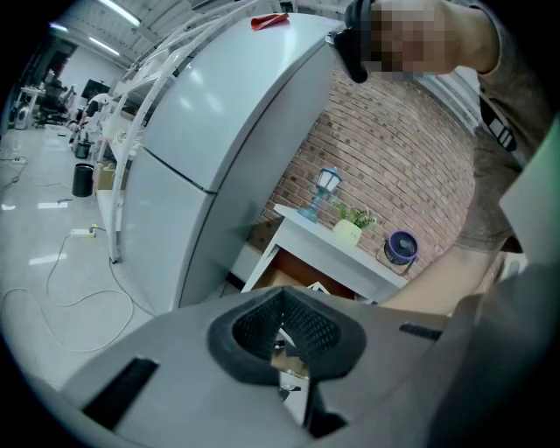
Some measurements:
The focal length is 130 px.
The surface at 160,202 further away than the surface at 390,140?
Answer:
no
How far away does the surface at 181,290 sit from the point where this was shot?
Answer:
I'd estimate 389 mm.
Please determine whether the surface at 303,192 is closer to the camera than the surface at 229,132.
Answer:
no
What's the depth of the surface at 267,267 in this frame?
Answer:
It's roughly 341 mm from the lens.
